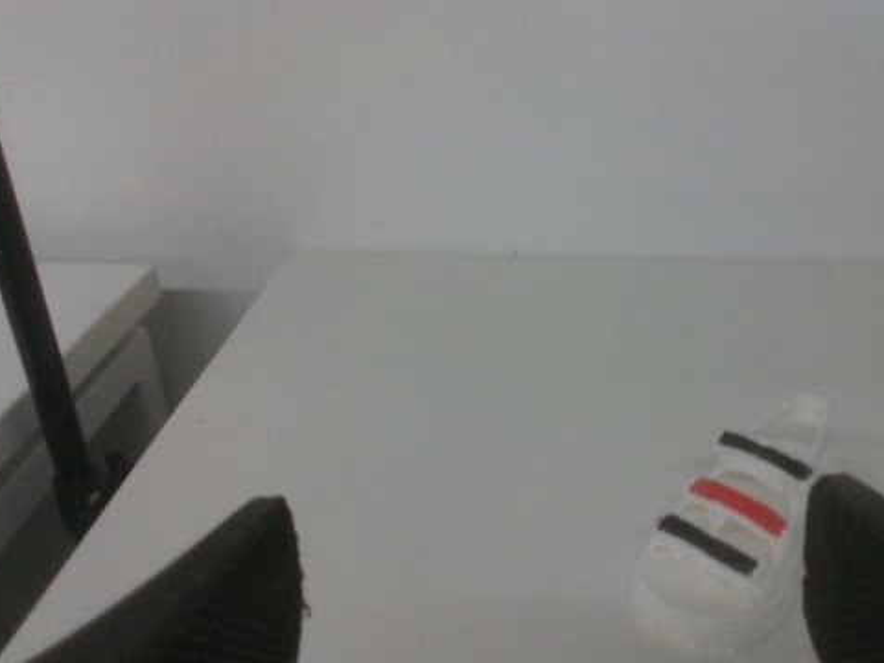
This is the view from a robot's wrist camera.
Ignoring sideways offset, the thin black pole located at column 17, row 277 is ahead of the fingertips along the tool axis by 319 millimetres.
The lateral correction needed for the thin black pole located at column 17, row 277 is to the left.
